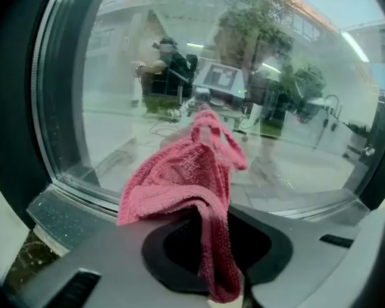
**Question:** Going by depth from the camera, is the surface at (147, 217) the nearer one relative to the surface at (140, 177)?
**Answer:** yes

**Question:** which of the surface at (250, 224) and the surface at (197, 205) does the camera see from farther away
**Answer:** the surface at (197, 205)

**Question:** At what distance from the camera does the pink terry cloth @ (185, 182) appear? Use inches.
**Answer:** 3.9 inches

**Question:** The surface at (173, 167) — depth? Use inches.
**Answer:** 4.0 inches

